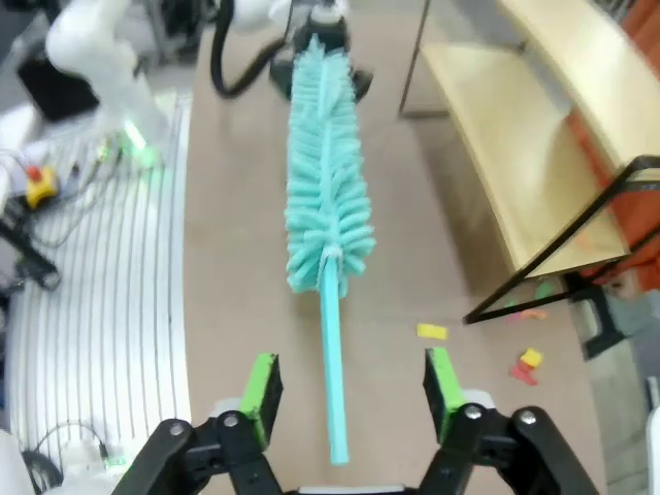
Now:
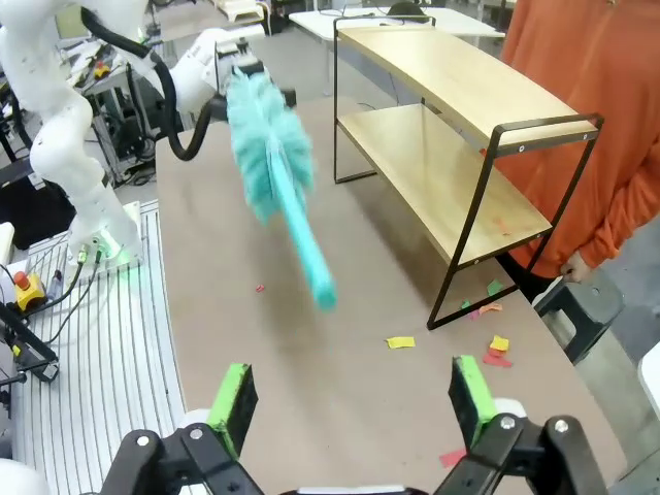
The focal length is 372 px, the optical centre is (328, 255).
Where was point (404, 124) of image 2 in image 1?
[496, 75]
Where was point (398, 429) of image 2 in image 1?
[404, 428]
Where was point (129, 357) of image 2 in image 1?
[136, 272]
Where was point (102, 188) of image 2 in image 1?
[131, 80]
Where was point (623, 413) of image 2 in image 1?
[616, 422]
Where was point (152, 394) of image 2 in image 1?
[154, 318]
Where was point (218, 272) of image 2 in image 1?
[244, 202]
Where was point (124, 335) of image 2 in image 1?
[134, 247]
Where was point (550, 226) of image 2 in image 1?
[628, 252]
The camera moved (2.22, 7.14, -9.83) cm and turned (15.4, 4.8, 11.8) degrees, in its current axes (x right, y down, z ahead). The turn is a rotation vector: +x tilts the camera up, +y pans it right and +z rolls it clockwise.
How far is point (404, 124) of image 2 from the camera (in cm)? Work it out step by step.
Same point in image 1: (496, 75)
Lens distortion: too large to triangulate
Depth by eye ≈ 67.9 cm
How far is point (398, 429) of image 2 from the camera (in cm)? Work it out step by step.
Same point in image 1: (404, 428)
Lens distortion: too large to triangulate
Depth by eye ≈ 47.8 cm
